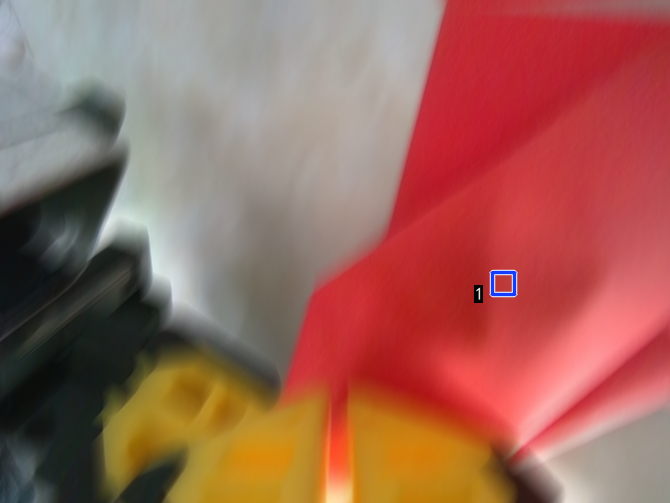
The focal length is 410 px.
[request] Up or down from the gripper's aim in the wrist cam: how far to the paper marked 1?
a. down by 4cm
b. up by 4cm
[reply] b. up by 4cm
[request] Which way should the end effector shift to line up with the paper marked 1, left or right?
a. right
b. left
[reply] a. right
